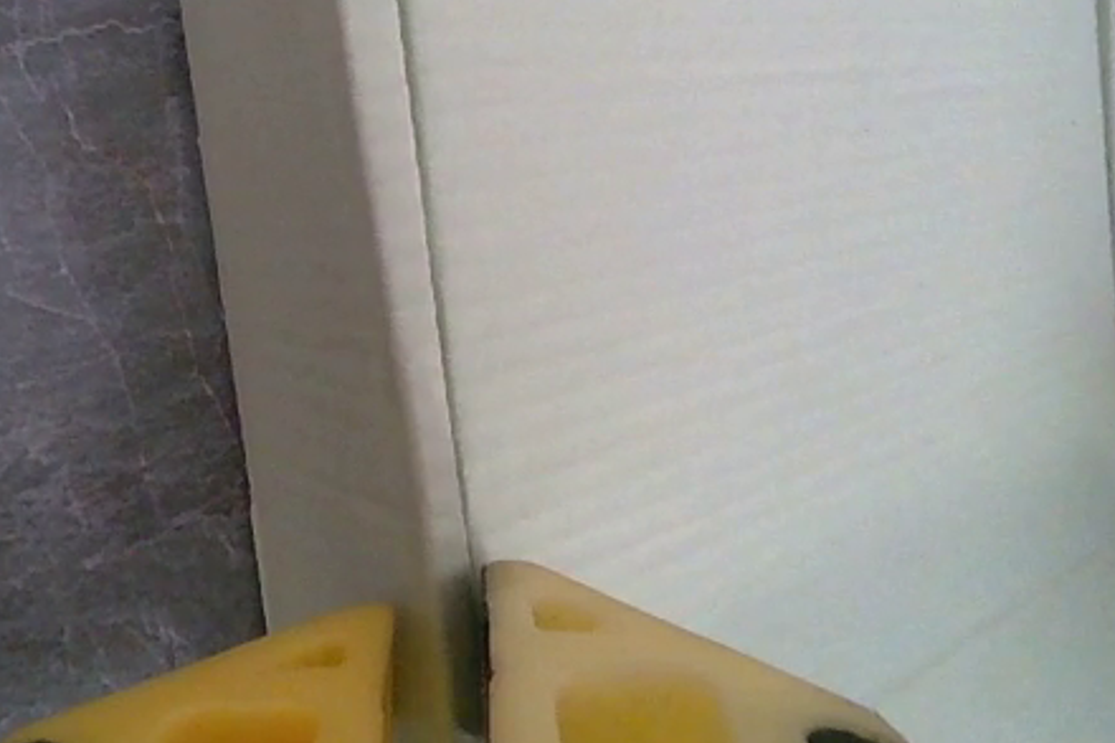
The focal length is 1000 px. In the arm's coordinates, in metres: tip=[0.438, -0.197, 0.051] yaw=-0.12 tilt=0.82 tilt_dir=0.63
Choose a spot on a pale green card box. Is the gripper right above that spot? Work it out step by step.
Pale green card box: at (764, 277)
Going straight down, the gripper lands at: (433, 622)
Offset right in the picture ≈ 0.043 m
Offset up in the picture ≈ 0.033 m
Picture right, in the arm's axes = (cos(yaw), sin(yaw)) = (cos(-0.12), sin(-0.12)) = (0.993, -0.120)
Picture up, in the arm's axes = (-sin(yaw), cos(yaw)) = (0.120, 0.993)
Move = offset right × picture right + offset up × picture up = 0.043 × (0.993, -0.120) + 0.033 × (0.120, 0.993) = (0.047, 0.028) m
New position = tip + move = (0.438, -0.197) + (0.047, 0.028) = (0.485, -0.169) m
Length of the move = √(0.047² + 0.028²) = 0.055 m
Lined up (within 0.02 m)? 0.055 ≥ 0.02, so no
